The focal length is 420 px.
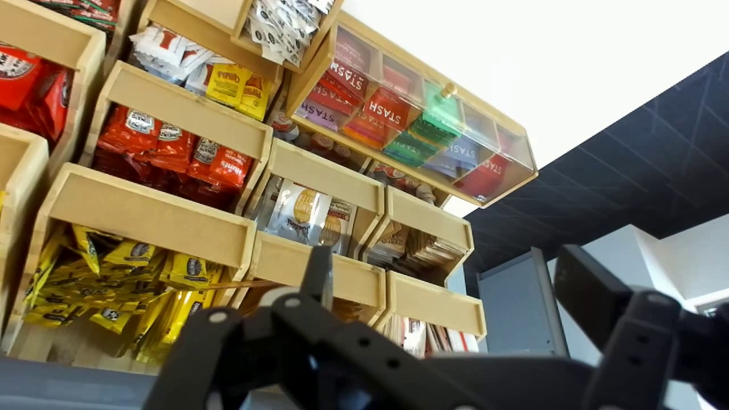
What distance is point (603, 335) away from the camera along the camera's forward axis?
126 mm

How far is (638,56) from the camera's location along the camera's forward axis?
22.13 inches

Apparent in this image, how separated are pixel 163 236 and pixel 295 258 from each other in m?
0.13

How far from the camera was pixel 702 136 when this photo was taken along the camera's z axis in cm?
192.1

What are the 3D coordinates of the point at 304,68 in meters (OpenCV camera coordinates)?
(-0.076, -0.170, 0.512)

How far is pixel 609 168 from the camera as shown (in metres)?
2.15

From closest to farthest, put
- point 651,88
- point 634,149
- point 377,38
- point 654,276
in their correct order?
point 377,38, point 651,88, point 634,149, point 654,276

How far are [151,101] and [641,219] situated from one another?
2826 mm

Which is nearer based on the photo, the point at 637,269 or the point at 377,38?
the point at 377,38

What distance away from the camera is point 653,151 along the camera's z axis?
6.647ft

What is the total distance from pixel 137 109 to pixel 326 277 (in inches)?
14.55

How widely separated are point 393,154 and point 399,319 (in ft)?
0.80

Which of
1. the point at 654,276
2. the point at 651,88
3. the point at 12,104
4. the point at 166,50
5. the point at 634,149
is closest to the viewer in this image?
the point at 12,104

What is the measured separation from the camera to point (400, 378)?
8.1 centimetres

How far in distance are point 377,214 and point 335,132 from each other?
12.7 centimetres

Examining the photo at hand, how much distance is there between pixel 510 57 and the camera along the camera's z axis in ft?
1.87

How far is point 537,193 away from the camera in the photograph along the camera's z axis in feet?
7.71

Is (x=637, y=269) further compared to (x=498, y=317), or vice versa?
(x=498, y=317)

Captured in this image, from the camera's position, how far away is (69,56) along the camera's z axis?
0.37 m

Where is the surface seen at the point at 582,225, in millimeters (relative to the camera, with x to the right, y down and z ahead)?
(1347, 115, 2611)

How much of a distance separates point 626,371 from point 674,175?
102.80 inches

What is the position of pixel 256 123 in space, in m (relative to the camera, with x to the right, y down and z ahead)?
(-0.128, -0.097, 0.484)

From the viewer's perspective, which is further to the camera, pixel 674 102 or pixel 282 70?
pixel 674 102
